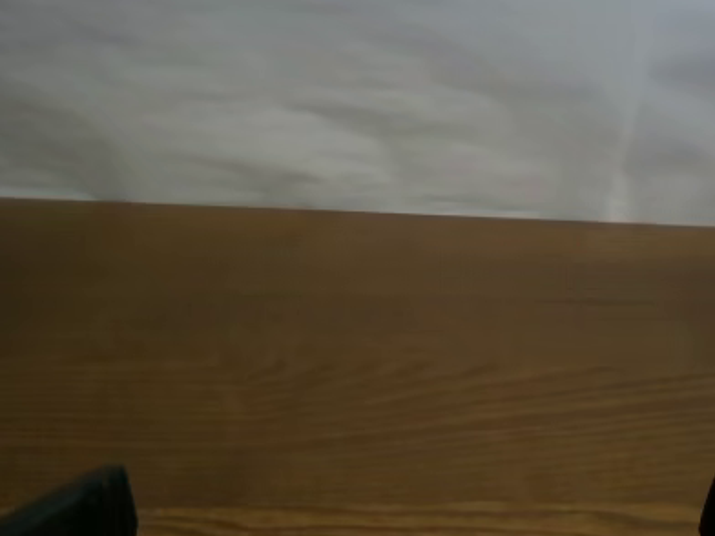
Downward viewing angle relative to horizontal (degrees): 28 deg
